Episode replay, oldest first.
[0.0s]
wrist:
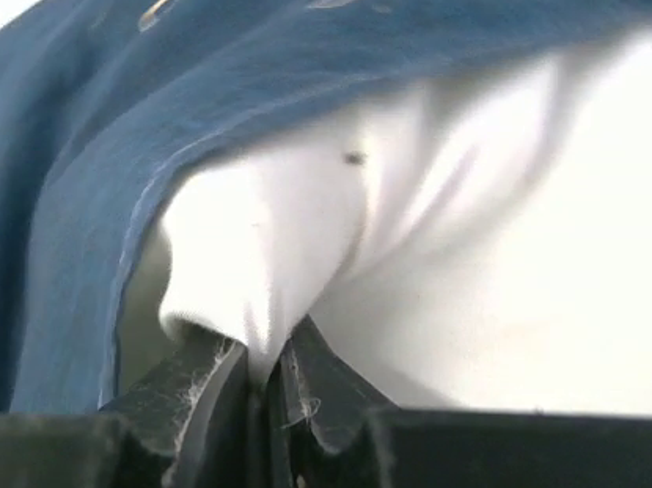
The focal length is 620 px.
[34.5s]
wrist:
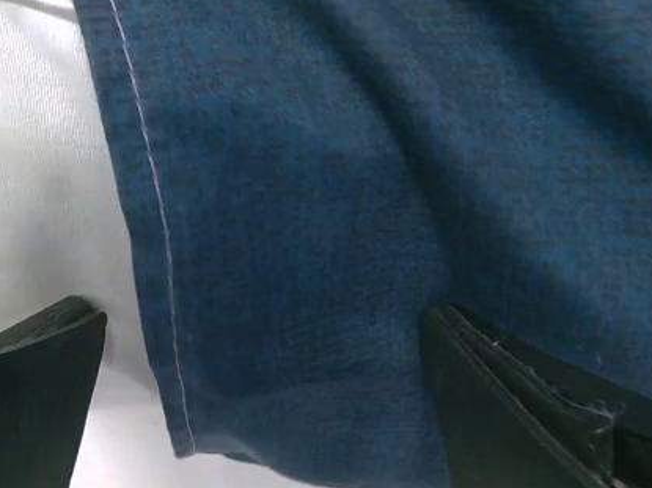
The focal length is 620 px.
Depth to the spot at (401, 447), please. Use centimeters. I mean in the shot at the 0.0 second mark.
Approximately 3.3 centimeters
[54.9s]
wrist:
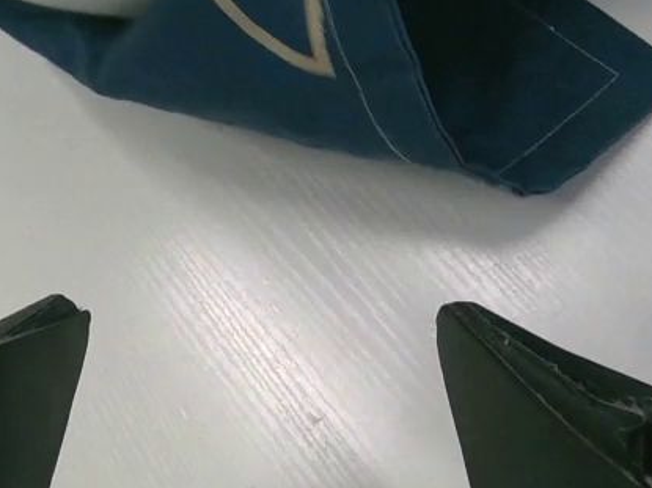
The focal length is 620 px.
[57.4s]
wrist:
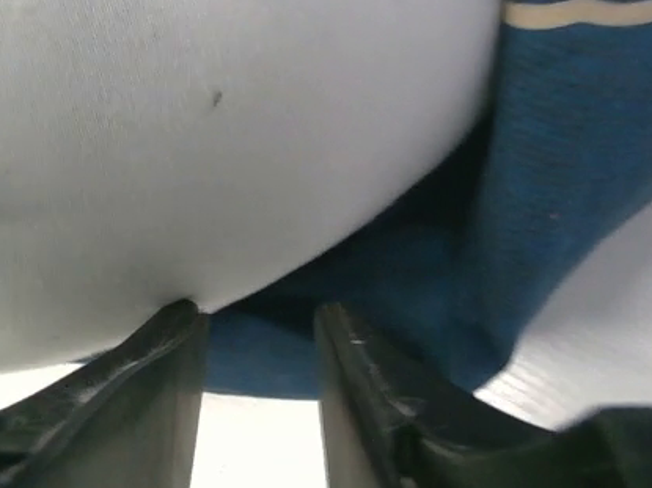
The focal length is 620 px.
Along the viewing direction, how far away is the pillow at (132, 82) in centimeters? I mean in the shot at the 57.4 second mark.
Approximately 10.0 centimeters
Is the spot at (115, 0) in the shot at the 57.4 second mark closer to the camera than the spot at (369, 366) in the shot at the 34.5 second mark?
Yes
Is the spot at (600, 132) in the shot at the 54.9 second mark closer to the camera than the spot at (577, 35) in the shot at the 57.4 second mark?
No
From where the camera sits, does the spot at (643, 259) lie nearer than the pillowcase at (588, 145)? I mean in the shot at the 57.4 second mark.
No
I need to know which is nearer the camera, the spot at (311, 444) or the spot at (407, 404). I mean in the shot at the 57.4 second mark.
The spot at (407, 404)
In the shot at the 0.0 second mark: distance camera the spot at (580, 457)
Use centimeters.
Approximately 3.4 centimeters
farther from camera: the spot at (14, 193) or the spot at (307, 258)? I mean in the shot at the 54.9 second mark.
The spot at (14, 193)
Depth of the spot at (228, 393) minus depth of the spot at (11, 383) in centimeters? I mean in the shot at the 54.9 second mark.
Approximately 19.5 centimeters
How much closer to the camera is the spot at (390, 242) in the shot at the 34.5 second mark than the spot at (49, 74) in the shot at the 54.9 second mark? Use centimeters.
22.6 centimeters
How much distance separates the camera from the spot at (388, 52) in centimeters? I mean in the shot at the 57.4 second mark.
Approximately 11.5 centimeters
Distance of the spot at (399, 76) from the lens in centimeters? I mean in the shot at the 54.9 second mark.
Approximately 20.7 centimeters
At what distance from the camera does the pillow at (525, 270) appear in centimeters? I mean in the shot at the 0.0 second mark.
Approximately 23.9 centimeters
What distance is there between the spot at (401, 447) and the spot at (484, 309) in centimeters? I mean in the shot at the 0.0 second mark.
Approximately 21.1 centimeters
